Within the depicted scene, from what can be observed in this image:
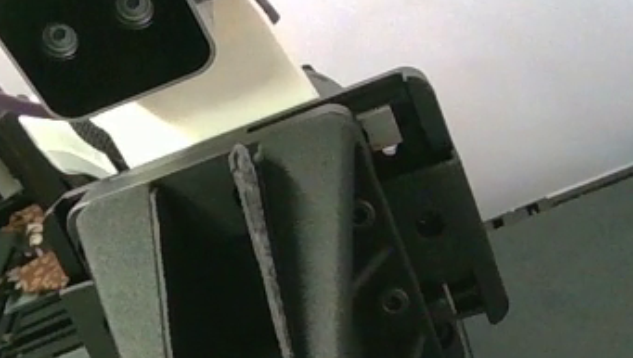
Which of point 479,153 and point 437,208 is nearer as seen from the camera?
point 437,208

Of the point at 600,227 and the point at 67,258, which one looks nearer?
the point at 67,258

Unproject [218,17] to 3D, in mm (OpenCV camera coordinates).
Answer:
(-23, -37, 182)

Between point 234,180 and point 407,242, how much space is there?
0.176ft

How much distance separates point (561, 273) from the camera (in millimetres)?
622

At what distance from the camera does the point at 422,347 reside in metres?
0.187

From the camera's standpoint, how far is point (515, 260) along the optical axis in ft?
2.142

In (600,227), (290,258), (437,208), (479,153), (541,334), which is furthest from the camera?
(479,153)

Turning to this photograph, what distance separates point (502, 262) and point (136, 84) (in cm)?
52.1

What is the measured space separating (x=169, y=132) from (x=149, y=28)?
0.029 metres

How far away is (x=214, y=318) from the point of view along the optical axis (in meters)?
0.178

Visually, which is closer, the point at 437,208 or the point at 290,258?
the point at 290,258

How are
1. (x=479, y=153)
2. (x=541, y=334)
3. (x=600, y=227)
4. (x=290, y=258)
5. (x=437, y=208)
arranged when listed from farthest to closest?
(x=479, y=153), (x=600, y=227), (x=541, y=334), (x=437, y=208), (x=290, y=258)

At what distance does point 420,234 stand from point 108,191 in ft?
0.245

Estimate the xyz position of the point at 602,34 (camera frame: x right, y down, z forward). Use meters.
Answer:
(0.212, -0.110, 0.662)

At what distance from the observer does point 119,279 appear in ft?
0.554

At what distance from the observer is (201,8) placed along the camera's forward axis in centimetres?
17.2

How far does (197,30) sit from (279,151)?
3.1 cm

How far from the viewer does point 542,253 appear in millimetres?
647

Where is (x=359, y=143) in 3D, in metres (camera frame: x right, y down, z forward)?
(0.008, -0.007, 0.176)

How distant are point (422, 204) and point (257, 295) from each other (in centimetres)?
4.5

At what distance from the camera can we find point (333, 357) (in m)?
0.146

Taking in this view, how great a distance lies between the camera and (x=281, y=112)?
193 mm
